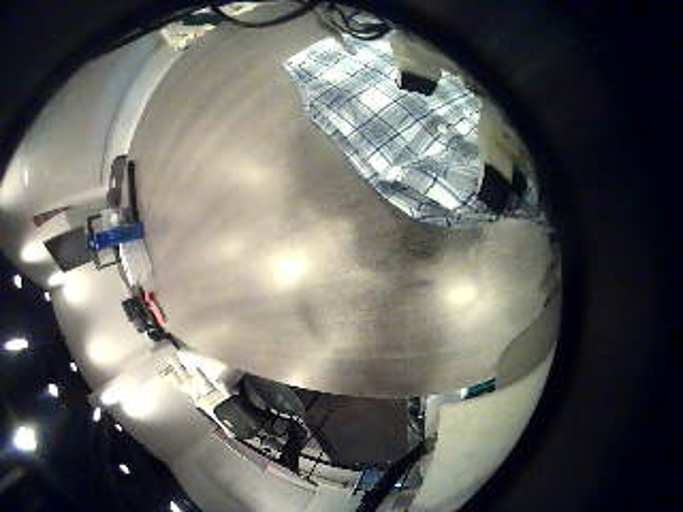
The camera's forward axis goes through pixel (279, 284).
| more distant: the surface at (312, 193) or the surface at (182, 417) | the surface at (182, 417) |
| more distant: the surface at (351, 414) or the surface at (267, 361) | the surface at (351, 414) |
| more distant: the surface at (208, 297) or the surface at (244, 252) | the surface at (208, 297) |
